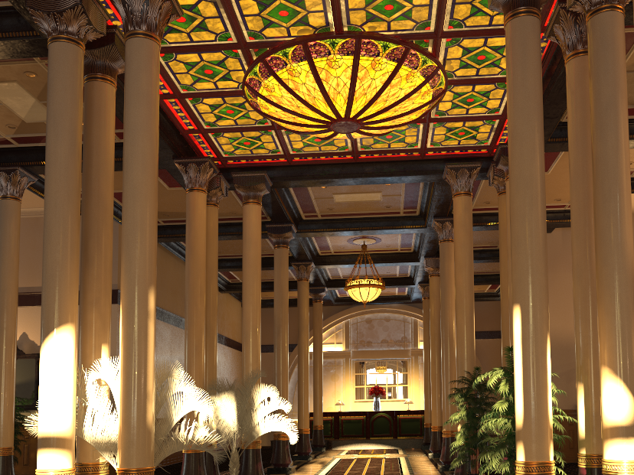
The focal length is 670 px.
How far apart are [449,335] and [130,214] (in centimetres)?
988

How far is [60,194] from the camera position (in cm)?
713

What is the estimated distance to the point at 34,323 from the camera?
15661 mm

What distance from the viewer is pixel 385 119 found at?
10.1 m

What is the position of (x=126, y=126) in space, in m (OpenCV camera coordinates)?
(-1.96, -1.10, 7.25)

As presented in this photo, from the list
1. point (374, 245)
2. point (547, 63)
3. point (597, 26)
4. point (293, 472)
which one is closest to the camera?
point (597, 26)

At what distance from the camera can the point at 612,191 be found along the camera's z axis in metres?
6.50

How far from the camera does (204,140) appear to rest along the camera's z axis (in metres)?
12.2

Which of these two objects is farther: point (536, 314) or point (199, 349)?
point (199, 349)

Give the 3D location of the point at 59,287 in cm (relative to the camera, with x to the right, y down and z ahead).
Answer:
(-259, 52, 688)

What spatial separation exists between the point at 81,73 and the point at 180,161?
456 centimetres

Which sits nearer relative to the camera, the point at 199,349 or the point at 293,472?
the point at 199,349

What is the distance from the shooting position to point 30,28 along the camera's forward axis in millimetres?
8576

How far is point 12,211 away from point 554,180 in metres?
10.7

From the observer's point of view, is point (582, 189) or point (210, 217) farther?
point (210, 217)

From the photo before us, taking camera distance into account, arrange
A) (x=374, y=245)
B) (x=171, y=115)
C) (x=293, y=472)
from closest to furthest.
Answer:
(x=171, y=115) → (x=293, y=472) → (x=374, y=245)

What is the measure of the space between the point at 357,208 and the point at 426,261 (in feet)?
14.5

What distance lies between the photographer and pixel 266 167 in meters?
13.4

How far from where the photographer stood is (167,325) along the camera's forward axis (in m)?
18.9

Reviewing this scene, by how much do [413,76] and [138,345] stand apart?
17.2 ft

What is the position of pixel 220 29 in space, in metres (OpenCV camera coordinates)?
(-1.22, -2.52, 8.92)

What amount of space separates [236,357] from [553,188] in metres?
15.9

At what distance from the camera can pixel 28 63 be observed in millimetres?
9705
